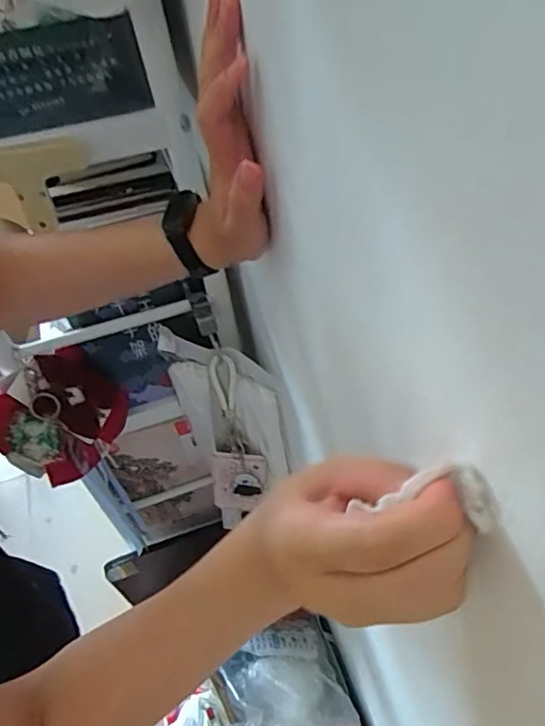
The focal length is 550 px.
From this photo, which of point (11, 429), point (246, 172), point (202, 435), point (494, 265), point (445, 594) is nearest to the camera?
point (445, 594)

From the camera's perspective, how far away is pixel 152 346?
2.210 feet

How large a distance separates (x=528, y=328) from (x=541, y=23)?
273mm

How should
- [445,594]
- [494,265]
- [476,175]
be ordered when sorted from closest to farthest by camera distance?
[445,594], [476,175], [494,265]

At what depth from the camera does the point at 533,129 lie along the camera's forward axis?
1.216ft

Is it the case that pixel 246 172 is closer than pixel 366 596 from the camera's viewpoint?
No

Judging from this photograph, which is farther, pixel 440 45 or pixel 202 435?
pixel 202 435

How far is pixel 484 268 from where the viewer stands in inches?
19.44

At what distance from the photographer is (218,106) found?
336 mm

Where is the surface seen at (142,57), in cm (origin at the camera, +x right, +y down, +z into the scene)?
(-9.5, -23.0, 48.9)

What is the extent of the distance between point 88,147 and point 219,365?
0.24 metres

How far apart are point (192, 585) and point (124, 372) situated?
437 millimetres

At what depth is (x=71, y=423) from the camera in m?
0.65

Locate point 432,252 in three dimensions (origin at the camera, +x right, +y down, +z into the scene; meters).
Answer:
(0.149, -0.096, 0.510)

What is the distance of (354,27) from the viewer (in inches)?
15.25

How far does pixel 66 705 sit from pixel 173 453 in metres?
0.52

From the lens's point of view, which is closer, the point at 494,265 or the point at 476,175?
the point at 476,175

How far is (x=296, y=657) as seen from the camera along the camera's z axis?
2.554ft

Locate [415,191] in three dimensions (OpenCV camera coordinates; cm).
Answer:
(12.2, -13.6, 47.0)

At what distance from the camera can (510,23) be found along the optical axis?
0.31m

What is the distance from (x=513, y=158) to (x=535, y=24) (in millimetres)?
108

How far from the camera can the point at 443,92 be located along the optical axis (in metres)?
0.39

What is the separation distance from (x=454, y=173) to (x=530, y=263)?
10.5cm
